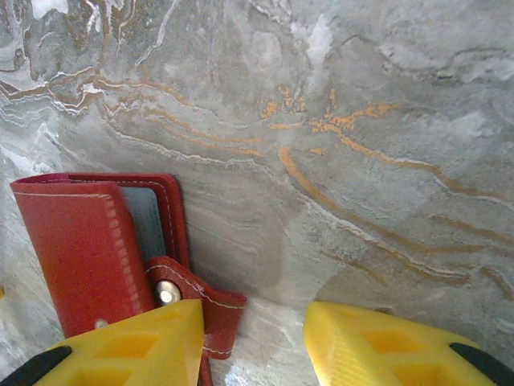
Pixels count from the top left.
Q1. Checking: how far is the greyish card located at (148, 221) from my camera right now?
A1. approximately 10 cm

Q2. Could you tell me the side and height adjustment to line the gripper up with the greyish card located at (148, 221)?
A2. left 4 cm and up 2 cm

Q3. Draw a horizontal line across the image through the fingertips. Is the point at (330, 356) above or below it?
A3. below

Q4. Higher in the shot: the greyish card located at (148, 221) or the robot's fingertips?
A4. the greyish card located at (148, 221)

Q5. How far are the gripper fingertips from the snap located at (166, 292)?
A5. approximately 3 cm

